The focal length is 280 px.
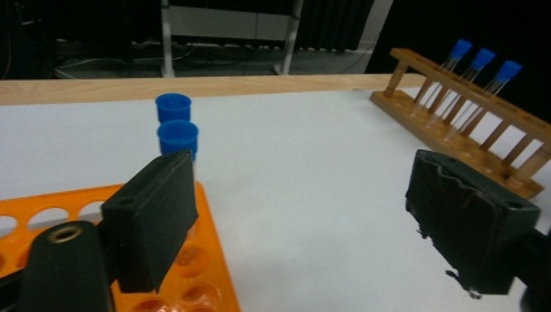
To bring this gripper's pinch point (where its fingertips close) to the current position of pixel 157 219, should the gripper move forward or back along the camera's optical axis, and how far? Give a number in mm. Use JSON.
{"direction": "back", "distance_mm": 40}

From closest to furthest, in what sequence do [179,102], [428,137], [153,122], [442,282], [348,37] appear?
1. [179,102]
2. [442,282]
3. [153,122]
4. [428,137]
5. [348,37]

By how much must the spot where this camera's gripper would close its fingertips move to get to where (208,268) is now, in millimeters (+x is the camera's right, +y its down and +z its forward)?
(-45, 57, 37)

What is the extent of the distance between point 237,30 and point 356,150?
5.150 feet

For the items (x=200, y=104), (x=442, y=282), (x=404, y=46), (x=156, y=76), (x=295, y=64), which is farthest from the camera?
(x=295, y=64)

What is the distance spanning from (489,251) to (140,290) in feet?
0.28

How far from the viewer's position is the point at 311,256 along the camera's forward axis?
221 millimetres

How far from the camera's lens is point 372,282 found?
21.3 centimetres

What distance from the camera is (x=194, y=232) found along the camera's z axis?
0.16 m

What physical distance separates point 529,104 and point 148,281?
118.1 centimetres

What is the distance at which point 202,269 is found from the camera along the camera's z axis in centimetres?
14.8

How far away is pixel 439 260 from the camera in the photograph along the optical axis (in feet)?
0.79

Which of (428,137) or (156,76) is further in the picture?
(156,76)

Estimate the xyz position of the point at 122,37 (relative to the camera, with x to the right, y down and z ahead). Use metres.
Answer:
(-0.770, -0.602, 1.411)

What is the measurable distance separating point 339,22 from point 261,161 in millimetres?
2515

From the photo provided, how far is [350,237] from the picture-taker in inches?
9.53

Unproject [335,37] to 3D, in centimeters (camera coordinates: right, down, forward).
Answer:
(54.1, -107.3, 252.6)

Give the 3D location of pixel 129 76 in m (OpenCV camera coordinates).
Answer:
(-0.842, -0.464, 1.616)

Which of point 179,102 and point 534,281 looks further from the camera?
point 179,102

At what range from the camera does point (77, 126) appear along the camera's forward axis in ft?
0.93

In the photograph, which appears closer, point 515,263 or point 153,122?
point 515,263

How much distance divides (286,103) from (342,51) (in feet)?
8.25

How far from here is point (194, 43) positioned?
6.742 ft

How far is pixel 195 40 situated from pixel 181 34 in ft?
1.63

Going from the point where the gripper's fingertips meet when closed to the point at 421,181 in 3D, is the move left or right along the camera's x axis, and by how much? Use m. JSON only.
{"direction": "right", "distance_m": 0.038}

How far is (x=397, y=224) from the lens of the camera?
263 mm

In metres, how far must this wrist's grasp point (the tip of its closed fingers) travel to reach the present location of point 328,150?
0.23
